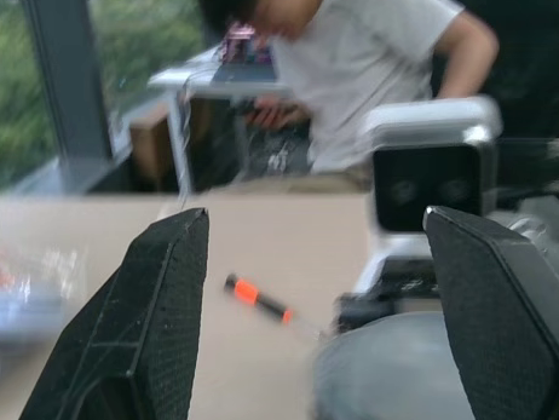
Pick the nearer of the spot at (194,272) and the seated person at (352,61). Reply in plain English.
Comparing how far the spot at (194,272) and the seated person at (352,61) are from the camera, the nearer is the spot at (194,272).

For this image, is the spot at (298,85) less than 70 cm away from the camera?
no

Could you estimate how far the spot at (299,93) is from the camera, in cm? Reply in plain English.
Along the camera's viewing axis, the spot at (299,93) is 118.2 cm out.

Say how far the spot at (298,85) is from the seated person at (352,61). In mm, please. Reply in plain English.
Going straight from the spot at (298,85) to the seated person at (352,61) covers 156 mm.

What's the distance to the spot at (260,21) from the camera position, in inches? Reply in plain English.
From the lens, the spot at (260,21) is about 39.2 in away.

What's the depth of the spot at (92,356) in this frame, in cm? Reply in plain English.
The spot at (92,356) lies at roughly 6.1 cm from the camera.

